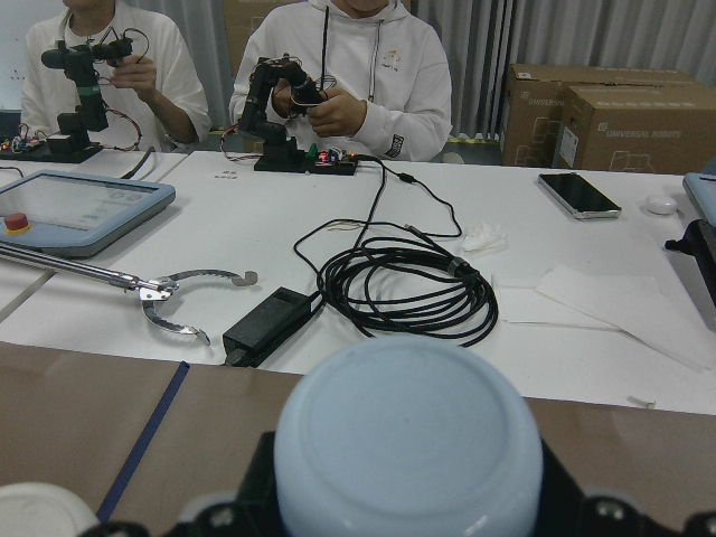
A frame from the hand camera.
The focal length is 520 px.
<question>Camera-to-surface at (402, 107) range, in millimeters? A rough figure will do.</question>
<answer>1329 mm</answer>
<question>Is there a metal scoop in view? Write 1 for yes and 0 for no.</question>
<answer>0</answer>
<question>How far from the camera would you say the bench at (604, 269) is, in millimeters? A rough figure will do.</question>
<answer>721 mm</answer>
